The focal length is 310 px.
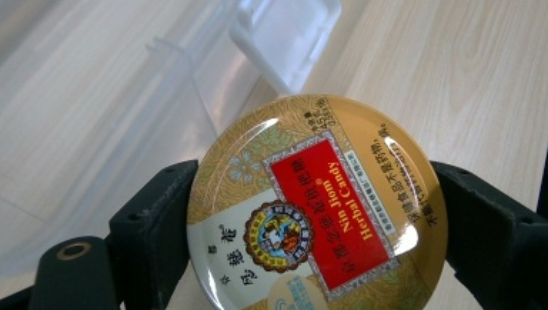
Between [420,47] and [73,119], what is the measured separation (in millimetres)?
262

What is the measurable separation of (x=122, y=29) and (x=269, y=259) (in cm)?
23.6

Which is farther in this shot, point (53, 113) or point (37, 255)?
point (53, 113)

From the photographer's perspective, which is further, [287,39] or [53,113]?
[53,113]

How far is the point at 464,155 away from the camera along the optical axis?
0.211 meters

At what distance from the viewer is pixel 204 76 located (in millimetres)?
228

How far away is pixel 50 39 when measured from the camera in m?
0.236

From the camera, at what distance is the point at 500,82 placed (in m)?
0.231

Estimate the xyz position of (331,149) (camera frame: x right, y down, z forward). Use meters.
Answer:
(0.015, -0.001, 0.078)

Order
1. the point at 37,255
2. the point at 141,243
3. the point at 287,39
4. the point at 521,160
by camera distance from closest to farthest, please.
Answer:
the point at 141,243 → the point at 287,39 → the point at 37,255 → the point at 521,160

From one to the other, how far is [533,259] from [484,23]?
25.8cm

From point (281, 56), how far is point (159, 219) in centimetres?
11.4

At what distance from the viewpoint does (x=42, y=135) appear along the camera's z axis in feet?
0.693

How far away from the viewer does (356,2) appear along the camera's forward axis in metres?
0.254

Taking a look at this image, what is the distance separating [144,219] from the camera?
0.063 metres

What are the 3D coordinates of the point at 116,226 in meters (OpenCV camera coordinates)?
(-0.032, 0.015, 0.063)

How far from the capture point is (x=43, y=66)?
0.229 m
